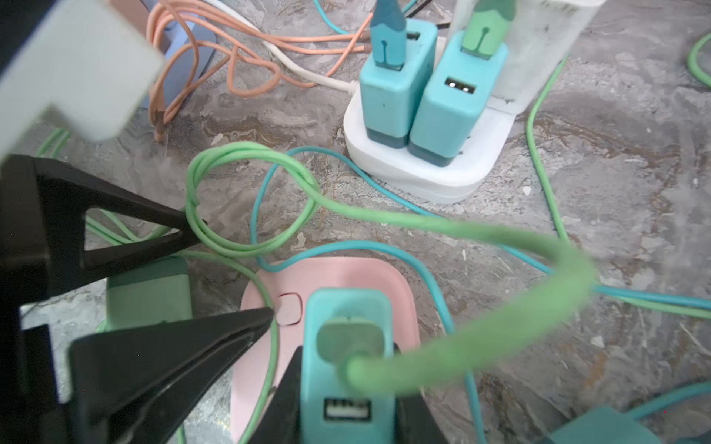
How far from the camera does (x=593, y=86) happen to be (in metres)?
0.176

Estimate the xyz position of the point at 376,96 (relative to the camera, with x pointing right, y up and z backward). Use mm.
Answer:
(18, 54, -119)

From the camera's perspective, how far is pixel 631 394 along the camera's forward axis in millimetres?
126

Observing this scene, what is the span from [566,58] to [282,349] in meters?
0.271

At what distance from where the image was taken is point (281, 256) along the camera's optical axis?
17.6cm

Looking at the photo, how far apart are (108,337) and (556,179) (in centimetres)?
23.2

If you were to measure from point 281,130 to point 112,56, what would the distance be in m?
0.152

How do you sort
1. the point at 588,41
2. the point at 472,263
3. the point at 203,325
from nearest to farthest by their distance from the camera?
the point at 203,325 → the point at 472,263 → the point at 588,41

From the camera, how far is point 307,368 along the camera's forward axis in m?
0.068

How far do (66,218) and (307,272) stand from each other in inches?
4.51

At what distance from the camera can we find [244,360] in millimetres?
132

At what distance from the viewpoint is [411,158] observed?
147 millimetres

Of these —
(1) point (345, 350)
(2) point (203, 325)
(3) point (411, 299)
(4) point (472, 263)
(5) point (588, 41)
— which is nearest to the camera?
(1) point (345, 350)

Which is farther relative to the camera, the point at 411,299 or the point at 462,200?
the point at 462,200

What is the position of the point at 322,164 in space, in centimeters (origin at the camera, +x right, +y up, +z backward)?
(-1.2, 3.8, -19.2)

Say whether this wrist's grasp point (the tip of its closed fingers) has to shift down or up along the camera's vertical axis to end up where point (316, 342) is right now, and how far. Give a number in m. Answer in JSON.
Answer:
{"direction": "up", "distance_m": 0.018}

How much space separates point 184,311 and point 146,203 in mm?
64

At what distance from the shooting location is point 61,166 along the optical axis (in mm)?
113

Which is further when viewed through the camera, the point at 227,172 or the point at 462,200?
the point at 227,172

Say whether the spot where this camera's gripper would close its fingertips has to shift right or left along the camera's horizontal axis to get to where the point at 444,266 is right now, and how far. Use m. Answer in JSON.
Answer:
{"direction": "right", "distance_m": 0.068}

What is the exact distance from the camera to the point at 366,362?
0.212 ft

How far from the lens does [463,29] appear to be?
120 millimetres

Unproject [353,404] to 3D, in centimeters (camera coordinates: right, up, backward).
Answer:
(0.4, -4.6, -6.5)

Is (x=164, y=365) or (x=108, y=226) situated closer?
(x=164, y=365)

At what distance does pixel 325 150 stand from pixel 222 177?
0.284ft

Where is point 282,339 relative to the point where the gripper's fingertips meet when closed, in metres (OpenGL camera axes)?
(-0.028, -0.010, -0.037)

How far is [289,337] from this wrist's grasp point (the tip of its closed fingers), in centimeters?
4.5
